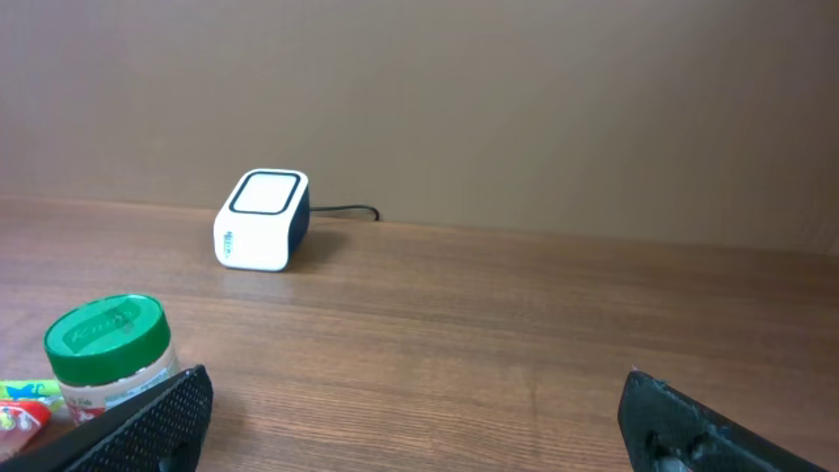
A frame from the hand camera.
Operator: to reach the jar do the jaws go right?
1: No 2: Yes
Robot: 1
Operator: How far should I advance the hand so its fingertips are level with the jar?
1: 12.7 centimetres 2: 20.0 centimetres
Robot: 1
